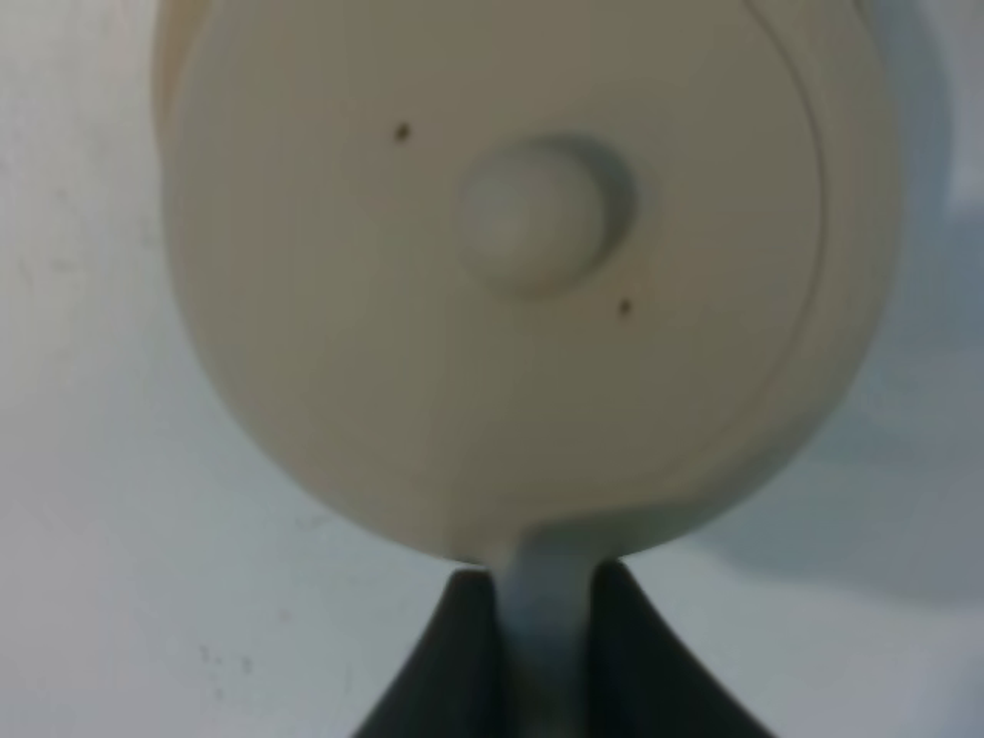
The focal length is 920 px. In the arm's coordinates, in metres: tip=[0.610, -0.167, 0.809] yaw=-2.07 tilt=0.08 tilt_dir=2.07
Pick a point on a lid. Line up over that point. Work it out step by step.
Lid: pixel (538, 217)
Going straight down, the gripper lands at: (524, 612)
Gap right in the picture: about 0.002 m
Gap up in the picture: about 0.045 m
Picture right, in the arm's axes = (cos(yaw), sin(yaw)) = (cos(-2.07), sin(-2.07)) = (-0.479, -0.878)
Picture up, in the arm's axes = (-sin(yaw), cos(yaw)) = (0.878, -0.479)
Move = gap right * picture right + gap up * picture up = 0.002 * (-0.479, -0.878) + 0.045 * (0.878, -0.479) = (0.039, -0.023) m
Target = tip + move = (0.610, -0.167) + (0.039, -0.023) = (0.649, -0.190) m
Length of the move = sqrt(0.039^2 + (-0.023)^2) = 0.045 m
Lined up before moving (within 0.02 m)? 0.045 >= 0.02, so no
